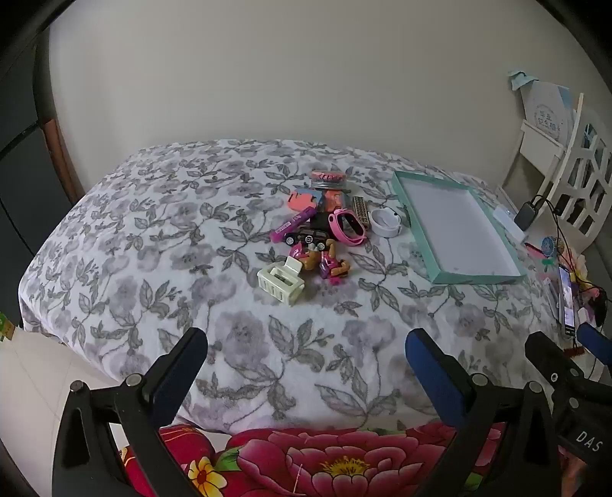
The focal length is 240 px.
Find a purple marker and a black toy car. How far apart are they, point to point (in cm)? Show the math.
Purple marker: at (277, 235), depth ~ 34.9 cm
Black toy car: at (317, 237), depth ~ 32.0 cm
Gap in the image plane ~ 5.9 cm
Depth gap = 34.9 - 32.0 = 2.9 cm
Straight-line distance = sqrt(gap in the image plane**2 + depth gap**2) = sqrt(5.9**2 + 2.9**2) = 6.6 cm
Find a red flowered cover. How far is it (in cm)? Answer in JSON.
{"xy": [290, 452], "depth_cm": 12.0}
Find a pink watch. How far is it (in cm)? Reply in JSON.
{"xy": [339, 216], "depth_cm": 34.2}
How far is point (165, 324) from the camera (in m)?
0.26
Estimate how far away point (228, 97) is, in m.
0.55
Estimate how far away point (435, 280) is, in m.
0.30
